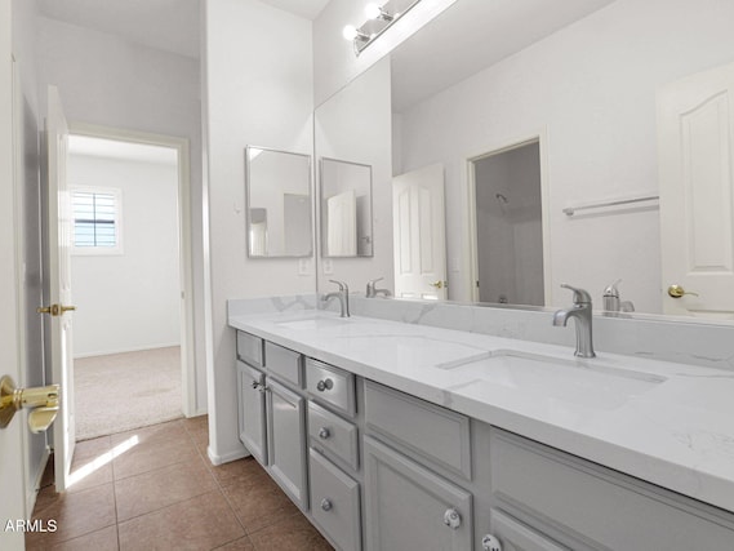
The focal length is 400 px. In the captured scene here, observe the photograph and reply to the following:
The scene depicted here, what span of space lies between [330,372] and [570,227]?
889mm

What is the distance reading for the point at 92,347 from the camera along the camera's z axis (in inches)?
206

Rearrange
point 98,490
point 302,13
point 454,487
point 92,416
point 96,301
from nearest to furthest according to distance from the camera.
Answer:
point 454,487, point 98,490, point 302,13, point 92,416, point 96,301

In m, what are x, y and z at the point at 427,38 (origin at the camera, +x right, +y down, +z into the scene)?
(0.27, -1.03, 1.74)

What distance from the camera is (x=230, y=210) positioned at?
2292 millimetres

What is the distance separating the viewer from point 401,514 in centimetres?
104

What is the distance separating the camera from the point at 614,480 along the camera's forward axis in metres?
0.61

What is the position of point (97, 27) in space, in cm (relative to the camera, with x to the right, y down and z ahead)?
(-179, -165, 271)

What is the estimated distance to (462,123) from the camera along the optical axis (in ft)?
5.11

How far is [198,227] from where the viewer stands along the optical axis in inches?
119

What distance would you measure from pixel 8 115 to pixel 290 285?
75.2 inches

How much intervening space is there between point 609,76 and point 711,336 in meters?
0.74

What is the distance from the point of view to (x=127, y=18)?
2.62 metres

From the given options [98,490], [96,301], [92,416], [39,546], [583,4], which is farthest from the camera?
[96,301]

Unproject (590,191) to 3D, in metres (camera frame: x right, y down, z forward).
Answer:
(0.67, -0.25, 1.17)

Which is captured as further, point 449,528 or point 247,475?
point 247,475

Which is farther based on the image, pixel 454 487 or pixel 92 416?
pixel 92 416

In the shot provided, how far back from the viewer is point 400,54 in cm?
187

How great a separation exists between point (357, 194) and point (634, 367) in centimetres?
160

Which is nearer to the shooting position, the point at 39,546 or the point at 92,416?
the point at 39,546

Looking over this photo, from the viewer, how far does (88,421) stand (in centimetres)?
296

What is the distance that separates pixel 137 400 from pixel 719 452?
3814 millimetres

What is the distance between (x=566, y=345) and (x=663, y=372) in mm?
307
